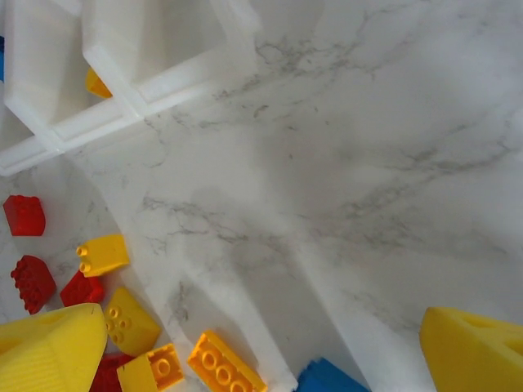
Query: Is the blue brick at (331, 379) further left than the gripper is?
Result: No
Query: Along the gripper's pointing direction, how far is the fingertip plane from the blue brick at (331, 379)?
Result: About 6.6cm
